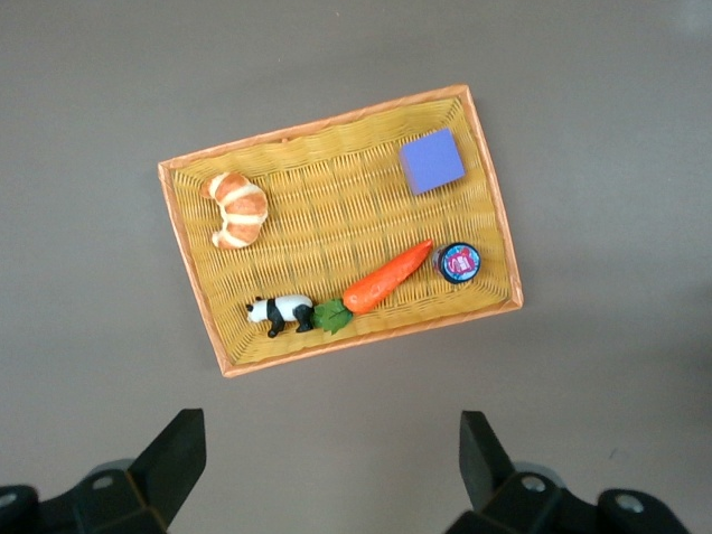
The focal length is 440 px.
Measured in 3D, the distance from pixel <466, 170> to pixel <567, 232> is 7in.
Measured in 3D, the distance from pixel <371, 429> to pixel <619, 132> is 21in.
Measured in 3D, the distance from pixel <512, 274> to pixel <105, 326> is 22in.
Pixel <371, 429> appears at a camera distance of 24in.
Pixel <397, 61> appears at a camera distance of 23in.
Relative to the camera, pixel <466, 170> sits at a depth of 22in.
From the viewpoint of this photo, pixel <512, 274> is 21in away.
From the lens, pixel <567, 232> is about 23in away.
